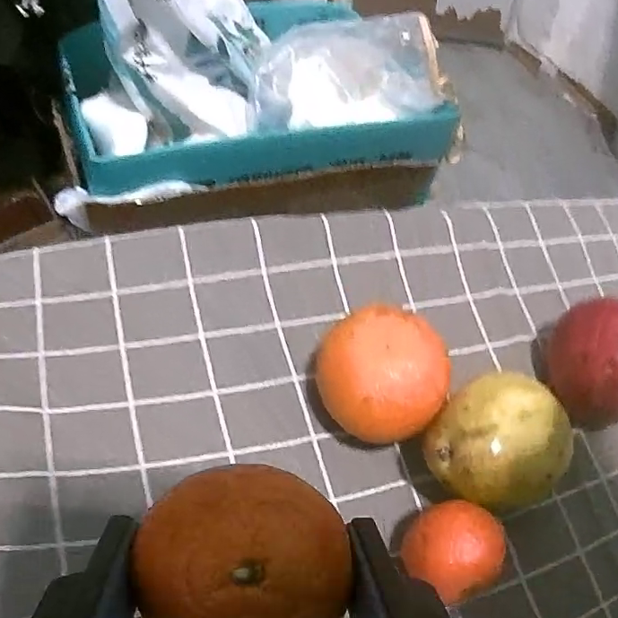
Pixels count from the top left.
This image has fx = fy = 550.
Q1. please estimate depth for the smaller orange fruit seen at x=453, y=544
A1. 20.2 cm

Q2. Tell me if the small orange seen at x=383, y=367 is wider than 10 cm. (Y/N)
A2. N

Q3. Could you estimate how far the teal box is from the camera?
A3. 46.0 cm

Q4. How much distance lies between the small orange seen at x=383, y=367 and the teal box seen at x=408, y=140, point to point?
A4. 33.5 cm

